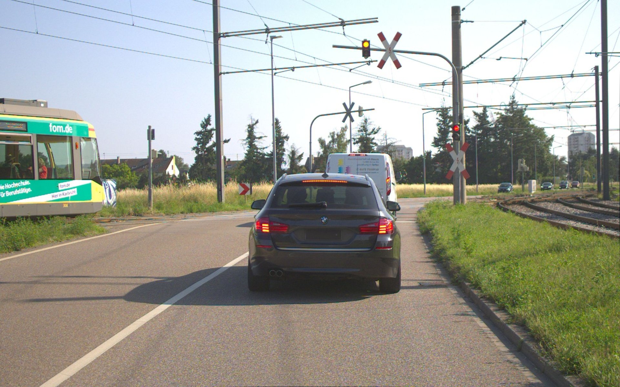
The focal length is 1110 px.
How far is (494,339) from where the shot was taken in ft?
32.6

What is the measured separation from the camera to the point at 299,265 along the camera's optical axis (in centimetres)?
1256

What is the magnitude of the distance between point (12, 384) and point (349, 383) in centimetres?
239

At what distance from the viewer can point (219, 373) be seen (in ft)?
27.2

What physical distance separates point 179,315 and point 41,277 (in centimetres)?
435

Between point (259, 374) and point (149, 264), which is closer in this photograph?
point (259, 374)

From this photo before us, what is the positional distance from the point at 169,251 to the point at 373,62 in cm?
2521

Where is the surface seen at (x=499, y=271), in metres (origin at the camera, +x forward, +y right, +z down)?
(13.85, 2.40, 1.02)

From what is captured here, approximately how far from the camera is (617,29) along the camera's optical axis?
65.6 metres

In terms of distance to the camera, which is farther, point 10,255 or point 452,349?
point 10,255

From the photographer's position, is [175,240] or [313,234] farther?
[175,240]

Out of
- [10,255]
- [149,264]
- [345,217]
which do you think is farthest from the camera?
[10,255]

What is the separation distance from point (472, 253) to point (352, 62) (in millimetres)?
27811

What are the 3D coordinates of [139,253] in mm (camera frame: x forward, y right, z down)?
(19262, -2928, 1112)

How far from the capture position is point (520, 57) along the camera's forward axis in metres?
40.3

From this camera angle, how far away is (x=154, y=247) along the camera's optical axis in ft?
68.6

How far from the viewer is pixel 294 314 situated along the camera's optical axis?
38.4 ft

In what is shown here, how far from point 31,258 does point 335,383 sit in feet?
37.8

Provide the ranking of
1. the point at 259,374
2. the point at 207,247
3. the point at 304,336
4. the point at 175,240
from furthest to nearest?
the point at 175,240 > the point at 207,247 > the point at 304,336 > the point at 259,374

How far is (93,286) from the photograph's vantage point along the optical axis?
46.8 ft

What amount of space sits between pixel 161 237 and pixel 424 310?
12.8m

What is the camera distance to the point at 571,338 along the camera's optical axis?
850cm

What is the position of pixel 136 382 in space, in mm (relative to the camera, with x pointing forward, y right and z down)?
(8004, -1237, 1384)
